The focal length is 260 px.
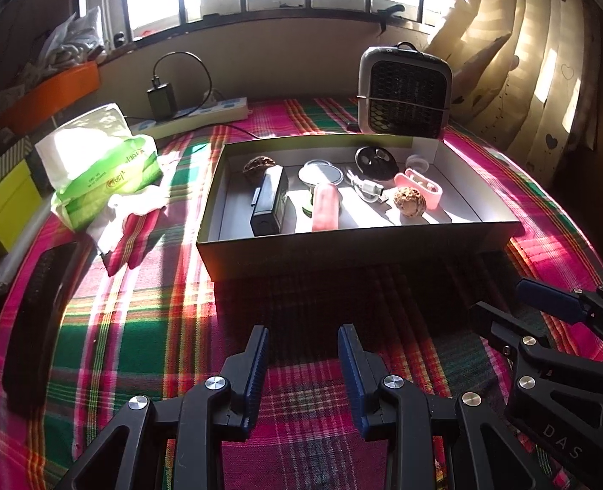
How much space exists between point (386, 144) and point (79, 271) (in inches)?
13.02

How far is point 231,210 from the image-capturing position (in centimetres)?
21.8

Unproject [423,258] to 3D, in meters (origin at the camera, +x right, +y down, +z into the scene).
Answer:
(0.087, 0.008, 0.174)

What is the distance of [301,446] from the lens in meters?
0.10

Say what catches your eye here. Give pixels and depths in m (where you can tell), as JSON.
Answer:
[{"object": "pink case", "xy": [420, 184], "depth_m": 0.214}, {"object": "green tissue pack", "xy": [102, 171], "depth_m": 0.235}, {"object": "small grey heater", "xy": [405, 97], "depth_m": 0.261}, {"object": "round mirror", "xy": [320, 175]}, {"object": "black comb", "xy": [36, 316]}, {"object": "black disc", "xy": [375, 160], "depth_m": 0.243}]

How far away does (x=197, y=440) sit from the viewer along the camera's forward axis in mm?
49

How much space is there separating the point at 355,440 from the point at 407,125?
0.32 meters

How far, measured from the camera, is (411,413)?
0.192 ft

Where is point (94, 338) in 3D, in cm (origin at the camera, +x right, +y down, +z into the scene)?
(-14.7, 6.3, 13.4)

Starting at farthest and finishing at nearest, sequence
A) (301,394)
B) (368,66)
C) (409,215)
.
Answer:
(368,66) → (409,215) → (301,394)

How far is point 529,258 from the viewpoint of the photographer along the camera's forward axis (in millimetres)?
176

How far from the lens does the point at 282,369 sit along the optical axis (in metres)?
0.13

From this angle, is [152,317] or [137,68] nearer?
[152,317]

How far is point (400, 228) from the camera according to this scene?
0.488 feet

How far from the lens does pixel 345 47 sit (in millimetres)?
468

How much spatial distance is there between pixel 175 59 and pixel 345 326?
632mm

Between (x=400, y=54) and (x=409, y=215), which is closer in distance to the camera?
(x=409, y=215)

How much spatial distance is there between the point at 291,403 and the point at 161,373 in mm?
77
